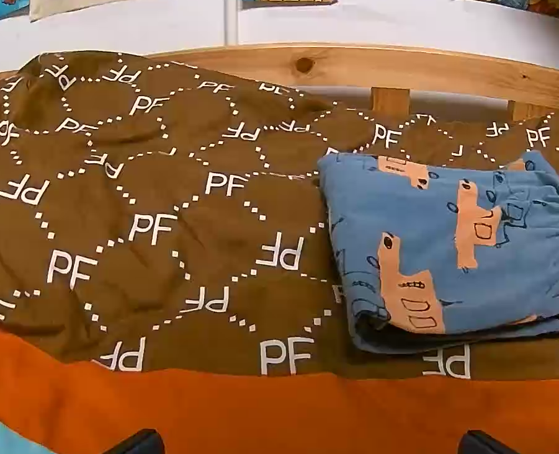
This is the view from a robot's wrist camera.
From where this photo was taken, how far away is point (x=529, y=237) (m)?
Roughly 0.281 metres from the viewpoint.

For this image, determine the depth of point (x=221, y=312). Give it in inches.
About 11.7 inches.

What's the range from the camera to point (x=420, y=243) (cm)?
Approximately 28.6 centimetres.

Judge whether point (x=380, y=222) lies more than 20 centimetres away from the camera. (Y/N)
Y

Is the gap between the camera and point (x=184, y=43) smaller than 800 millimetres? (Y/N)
Y

